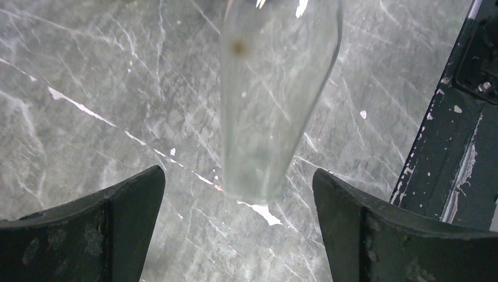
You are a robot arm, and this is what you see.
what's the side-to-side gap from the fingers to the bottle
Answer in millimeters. 48 right
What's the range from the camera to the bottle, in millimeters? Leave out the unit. 343
